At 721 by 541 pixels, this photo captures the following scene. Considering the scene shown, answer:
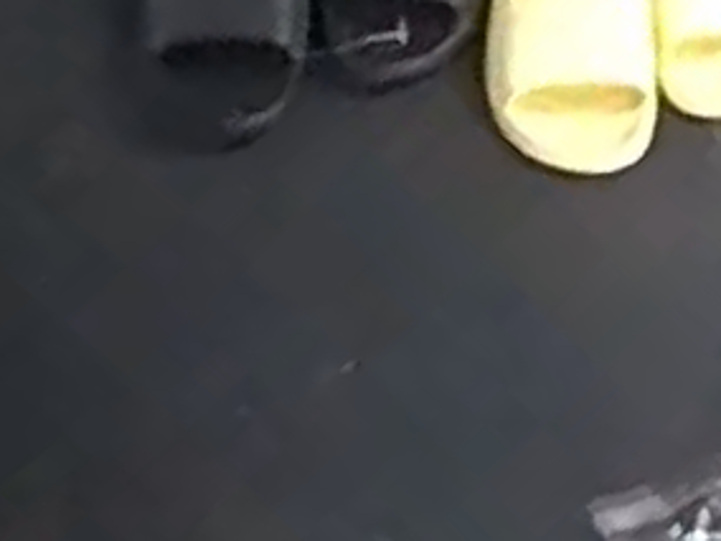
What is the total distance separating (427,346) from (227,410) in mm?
132

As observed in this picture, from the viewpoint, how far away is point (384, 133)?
100.8 centimetres

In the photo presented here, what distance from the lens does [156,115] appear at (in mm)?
1007

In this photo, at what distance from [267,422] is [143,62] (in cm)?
24.1

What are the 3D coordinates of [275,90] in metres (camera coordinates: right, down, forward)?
(-0.054, -0.115, 1.008)

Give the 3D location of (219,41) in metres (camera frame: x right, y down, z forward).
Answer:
(-0.089, -0.144, 1.001)

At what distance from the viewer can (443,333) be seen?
0.971 m

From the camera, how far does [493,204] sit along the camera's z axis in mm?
986

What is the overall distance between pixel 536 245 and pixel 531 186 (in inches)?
1.52

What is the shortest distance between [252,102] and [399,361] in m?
0.191

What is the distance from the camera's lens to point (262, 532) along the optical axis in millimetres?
964

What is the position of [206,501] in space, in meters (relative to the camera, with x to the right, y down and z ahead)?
(-0.094, 0.143, 0.978)

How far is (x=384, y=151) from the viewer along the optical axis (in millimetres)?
1006

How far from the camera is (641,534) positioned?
83.7 centimetres

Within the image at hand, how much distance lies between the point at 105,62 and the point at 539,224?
0.291 meters

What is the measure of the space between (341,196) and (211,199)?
0.082 metres

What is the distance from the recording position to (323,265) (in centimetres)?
99.5

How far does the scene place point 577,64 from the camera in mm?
971
